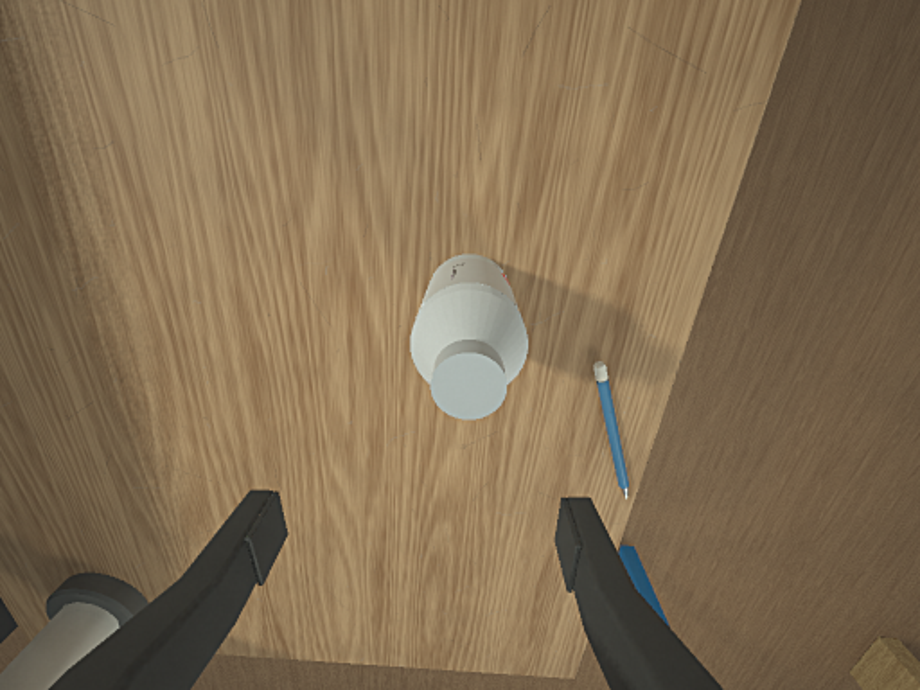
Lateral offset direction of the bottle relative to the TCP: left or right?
right
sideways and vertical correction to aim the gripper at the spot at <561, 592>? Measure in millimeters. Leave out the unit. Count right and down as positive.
(110, 301)
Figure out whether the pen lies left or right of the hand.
right
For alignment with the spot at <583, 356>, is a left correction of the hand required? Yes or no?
no
